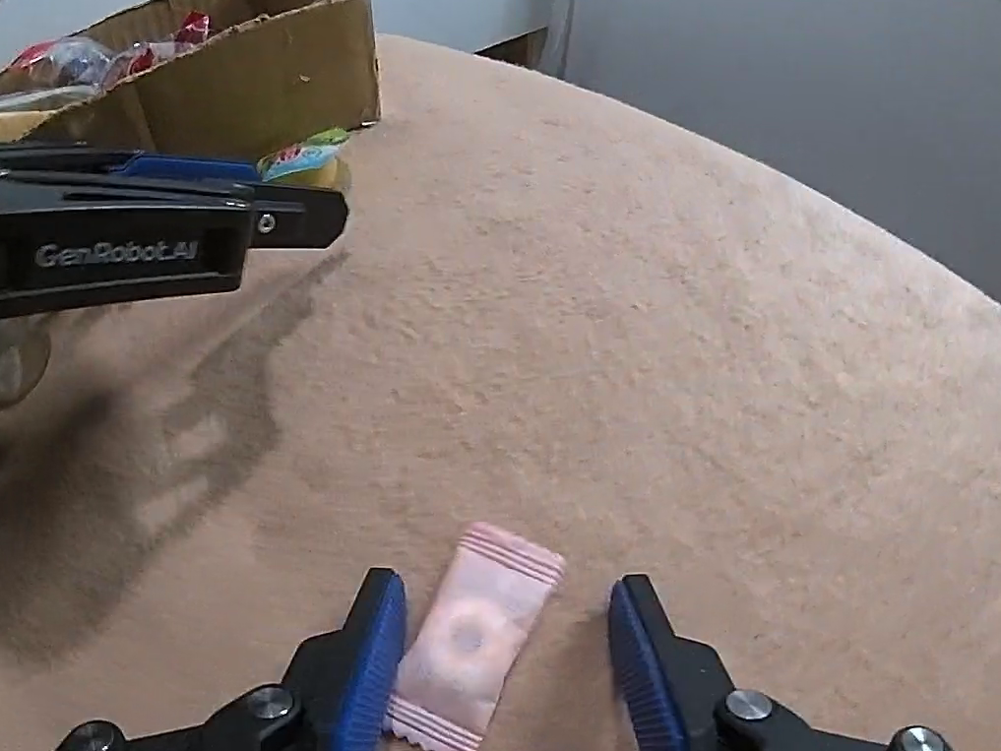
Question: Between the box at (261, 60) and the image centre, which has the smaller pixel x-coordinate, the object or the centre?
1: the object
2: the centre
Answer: 1

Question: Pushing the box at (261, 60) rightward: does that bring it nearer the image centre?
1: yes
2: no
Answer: 1

